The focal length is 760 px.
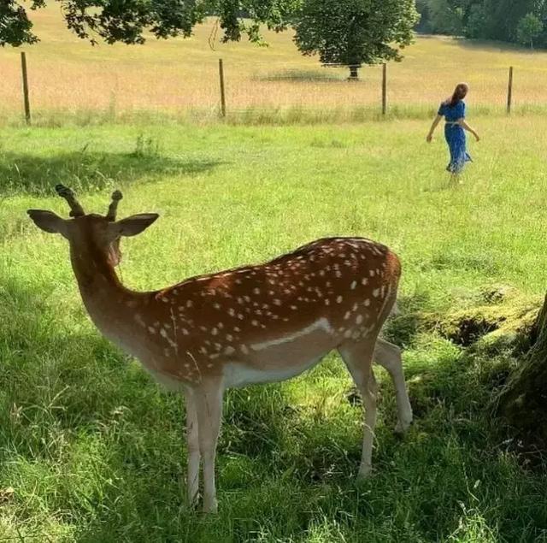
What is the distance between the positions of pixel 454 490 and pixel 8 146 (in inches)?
485

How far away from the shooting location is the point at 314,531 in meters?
2.84

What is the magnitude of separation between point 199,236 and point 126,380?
9.72 feet

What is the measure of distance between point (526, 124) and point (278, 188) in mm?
10150

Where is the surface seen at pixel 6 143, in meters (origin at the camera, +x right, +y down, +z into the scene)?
(-4.98, -2.39, 14.19)

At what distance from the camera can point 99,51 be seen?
45.7 m

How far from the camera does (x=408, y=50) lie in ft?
201

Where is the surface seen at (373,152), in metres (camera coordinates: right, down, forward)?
(1.75, -2.09, 13.38)

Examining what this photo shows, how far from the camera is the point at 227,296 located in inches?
127

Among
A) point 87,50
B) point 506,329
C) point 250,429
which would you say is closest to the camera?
point 250,429

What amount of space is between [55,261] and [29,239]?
0.74m

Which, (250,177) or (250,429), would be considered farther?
(250,177)

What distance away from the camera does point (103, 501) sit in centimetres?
313

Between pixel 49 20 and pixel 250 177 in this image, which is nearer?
pixel 250 177

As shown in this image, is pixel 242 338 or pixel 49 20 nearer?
pixel 242 338

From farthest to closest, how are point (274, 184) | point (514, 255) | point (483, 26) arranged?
point (483, 26) → point (274, 184) → point (514, 255)

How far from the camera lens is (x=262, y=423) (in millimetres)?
3773

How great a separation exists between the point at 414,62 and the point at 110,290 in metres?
52.1

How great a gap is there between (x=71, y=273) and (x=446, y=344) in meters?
2.99

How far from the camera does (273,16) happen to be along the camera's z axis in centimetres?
1394

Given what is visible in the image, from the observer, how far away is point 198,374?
3.07m

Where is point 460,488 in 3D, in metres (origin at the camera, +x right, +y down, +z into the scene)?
(0.76, 0.88, 3.10)

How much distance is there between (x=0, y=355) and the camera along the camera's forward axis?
4.45m
